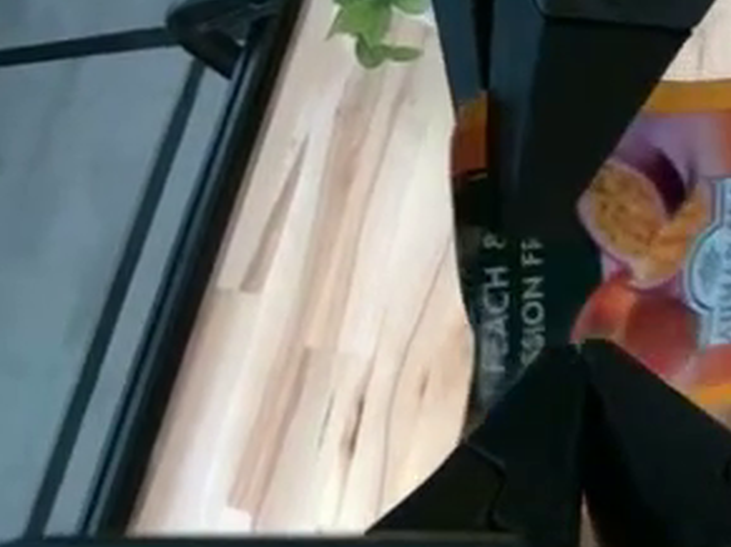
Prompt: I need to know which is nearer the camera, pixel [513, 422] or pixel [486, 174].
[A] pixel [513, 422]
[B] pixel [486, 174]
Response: A

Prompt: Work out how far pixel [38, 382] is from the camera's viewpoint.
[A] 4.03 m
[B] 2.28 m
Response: B

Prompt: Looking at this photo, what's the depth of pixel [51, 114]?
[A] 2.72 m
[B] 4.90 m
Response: A

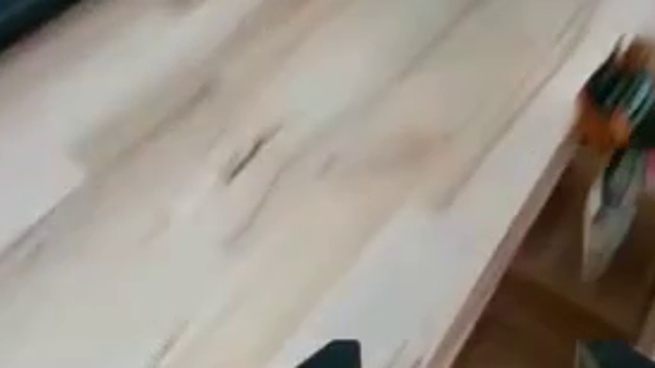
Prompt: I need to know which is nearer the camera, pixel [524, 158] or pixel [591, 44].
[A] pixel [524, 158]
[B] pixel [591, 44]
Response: A

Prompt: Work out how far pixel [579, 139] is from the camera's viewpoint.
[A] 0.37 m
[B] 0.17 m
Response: A

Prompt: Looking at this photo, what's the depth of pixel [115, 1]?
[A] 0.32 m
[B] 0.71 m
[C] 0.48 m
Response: C

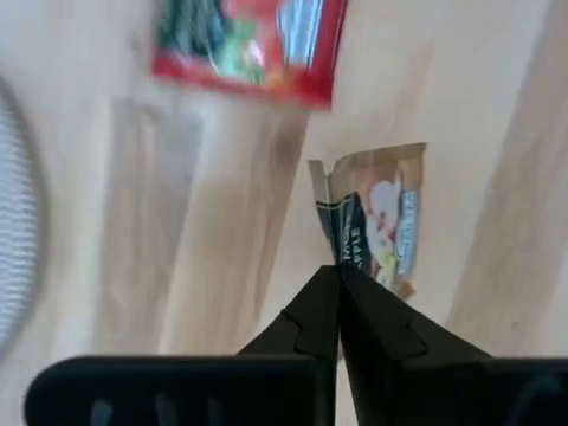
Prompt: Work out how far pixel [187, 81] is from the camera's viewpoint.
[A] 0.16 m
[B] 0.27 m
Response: A

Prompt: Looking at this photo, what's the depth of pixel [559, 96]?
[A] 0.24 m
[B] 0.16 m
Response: B

